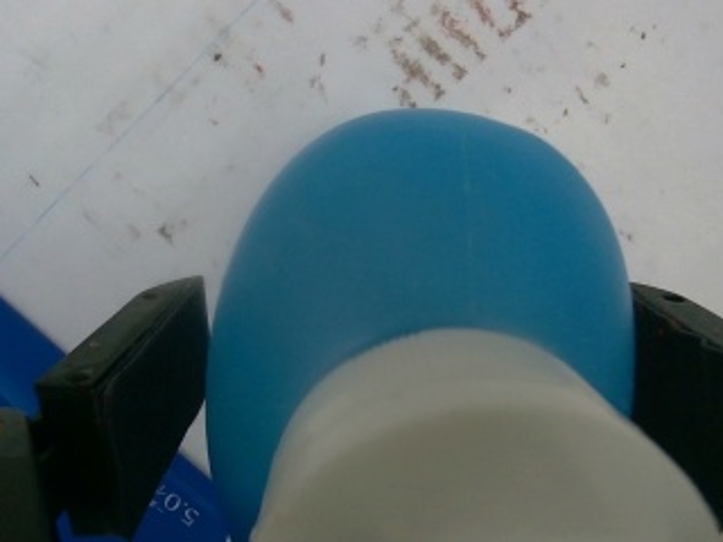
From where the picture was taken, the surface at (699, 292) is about 25 centimetres away.
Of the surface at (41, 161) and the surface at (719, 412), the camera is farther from the surface at (41, 161).
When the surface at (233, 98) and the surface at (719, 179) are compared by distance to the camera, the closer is the surface at (233, 98).
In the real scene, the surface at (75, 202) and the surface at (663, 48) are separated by 27 centimetres, point to point.
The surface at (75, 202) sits 21 centimetres from the camera.
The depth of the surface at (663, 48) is 22 centimetres.
